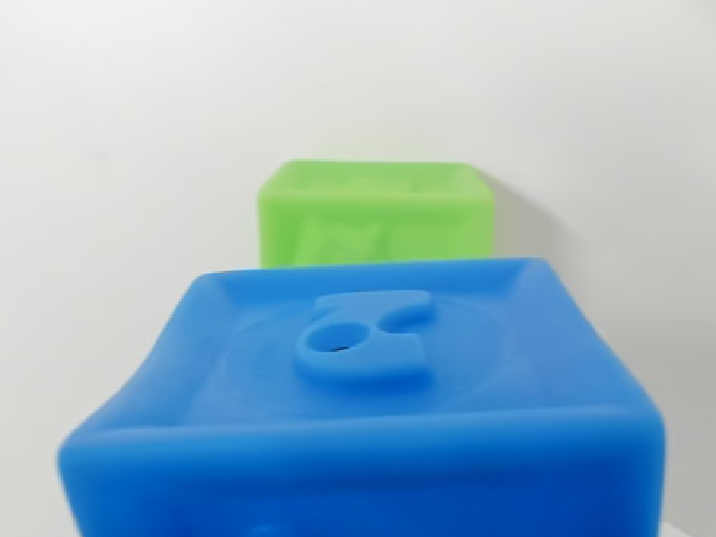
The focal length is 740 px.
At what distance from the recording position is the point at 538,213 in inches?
8.39

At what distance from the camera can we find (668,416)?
0.23 m

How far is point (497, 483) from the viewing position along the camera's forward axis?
0.07 meters

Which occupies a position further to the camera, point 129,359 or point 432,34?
point 129,359

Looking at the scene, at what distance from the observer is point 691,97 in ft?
0.67

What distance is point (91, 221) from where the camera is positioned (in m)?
0.22

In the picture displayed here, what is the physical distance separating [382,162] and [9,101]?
0.344 ft

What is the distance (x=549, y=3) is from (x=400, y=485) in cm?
16.3

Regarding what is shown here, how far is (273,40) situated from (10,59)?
0.07m

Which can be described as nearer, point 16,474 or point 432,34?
point 432,34

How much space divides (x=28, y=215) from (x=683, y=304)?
7.65 inches

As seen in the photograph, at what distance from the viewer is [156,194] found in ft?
0.71

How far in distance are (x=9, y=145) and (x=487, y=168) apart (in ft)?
0.45

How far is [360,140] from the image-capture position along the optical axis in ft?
0.69

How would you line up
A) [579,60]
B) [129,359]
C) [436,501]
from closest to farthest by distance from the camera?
1. [436,501]
2. [579,60]
3. [129,359]

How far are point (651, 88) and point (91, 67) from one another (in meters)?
0.15

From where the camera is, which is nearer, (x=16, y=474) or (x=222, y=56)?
(x=222, y=56)

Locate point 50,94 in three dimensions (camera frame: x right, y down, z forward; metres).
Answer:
(-0.085, -0.048, 0.211)

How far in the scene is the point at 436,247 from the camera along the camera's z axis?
6.50 inches

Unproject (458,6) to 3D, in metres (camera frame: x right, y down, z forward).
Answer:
(0.027, -0.071, 0.200)

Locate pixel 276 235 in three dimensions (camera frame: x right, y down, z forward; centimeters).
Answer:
(-1.8, -0.7, 16.6)

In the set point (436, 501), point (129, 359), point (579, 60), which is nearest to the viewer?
point (436, 501)

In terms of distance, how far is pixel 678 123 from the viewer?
205mm
